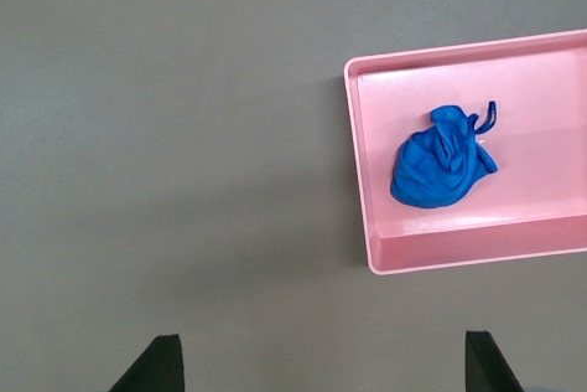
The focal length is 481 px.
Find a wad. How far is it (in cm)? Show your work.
Pixel: (440, 160)
Endpoints: (443, 105), (445, 206)
Size in the image = sqrt((445 - 443)**2 + (206 - 105)**2) = 101 px
Real size ~ 12.4 cm
Depth = focal length * real size / size in the image = 481 * 12.4 / 101 = 59.1 cm
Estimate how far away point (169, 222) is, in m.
0.640
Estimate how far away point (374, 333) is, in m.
0.658
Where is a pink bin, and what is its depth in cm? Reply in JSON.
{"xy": [361, 176], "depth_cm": 54.3}
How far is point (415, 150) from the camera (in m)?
0.590
